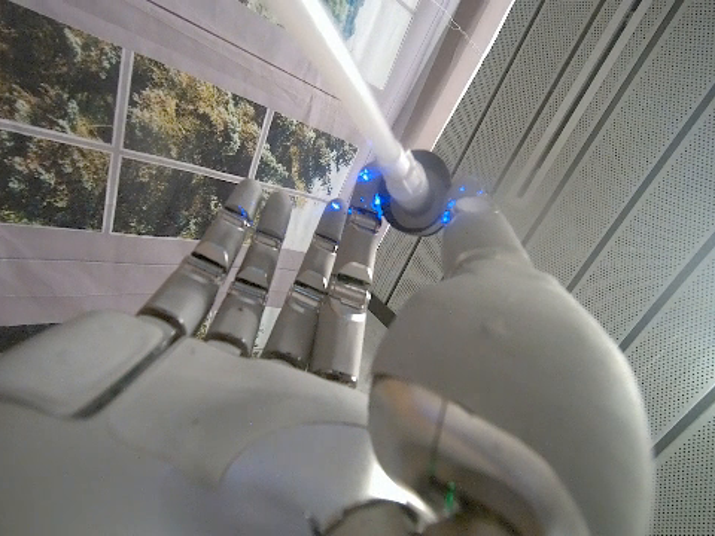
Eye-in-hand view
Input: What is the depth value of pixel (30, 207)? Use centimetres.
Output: Somewhere near 39.6 cm.
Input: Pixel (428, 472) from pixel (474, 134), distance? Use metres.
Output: They're about 1.484 m apart.
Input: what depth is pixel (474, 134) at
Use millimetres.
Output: About 1374 mm from the camera.
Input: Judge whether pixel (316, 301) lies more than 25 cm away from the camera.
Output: No
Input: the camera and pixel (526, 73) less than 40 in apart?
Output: No
